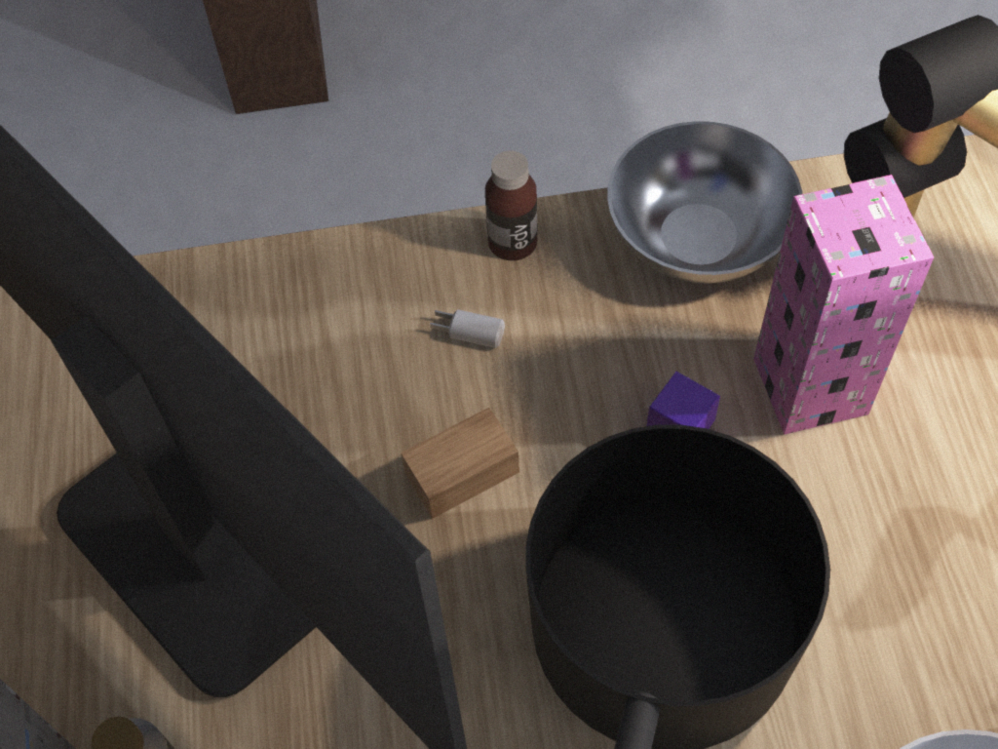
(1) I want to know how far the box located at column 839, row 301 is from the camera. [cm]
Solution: Approximately 90.7 centimetres
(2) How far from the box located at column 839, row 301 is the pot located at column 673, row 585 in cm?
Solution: Approximately 24.5 centimetres
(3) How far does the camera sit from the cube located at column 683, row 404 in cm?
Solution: Approximately 103.4 centimetres
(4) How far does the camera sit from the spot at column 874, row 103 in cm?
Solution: Approximately 238.2 centimetres
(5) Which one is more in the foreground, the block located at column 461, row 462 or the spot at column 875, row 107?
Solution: The block located at column 461, row 462
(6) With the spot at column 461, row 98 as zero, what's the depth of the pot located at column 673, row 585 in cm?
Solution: Approximately -142.3 centimetres
